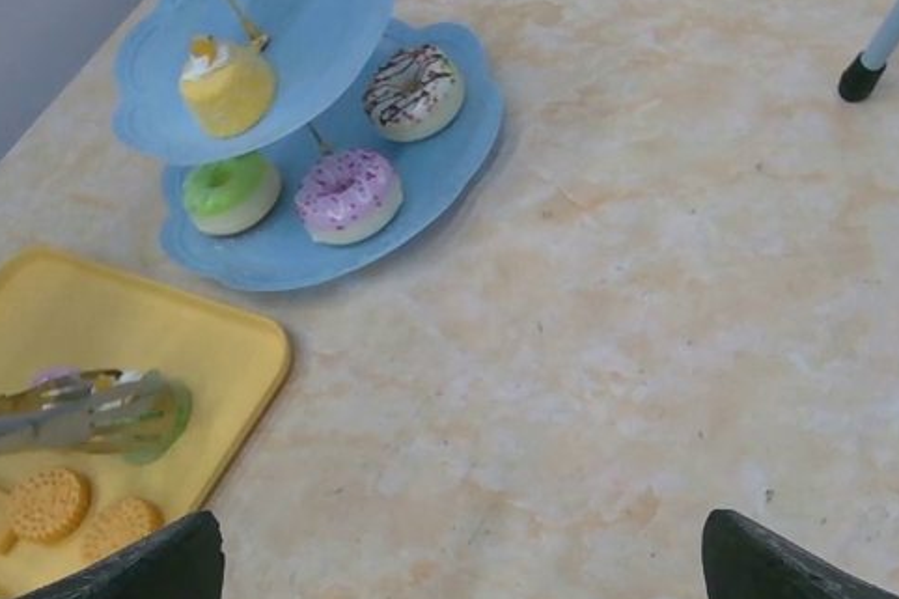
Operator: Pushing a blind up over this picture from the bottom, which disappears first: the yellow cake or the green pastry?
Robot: the green pastry
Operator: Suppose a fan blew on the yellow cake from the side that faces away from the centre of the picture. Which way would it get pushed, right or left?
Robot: right
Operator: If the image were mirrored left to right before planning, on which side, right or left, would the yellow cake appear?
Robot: right
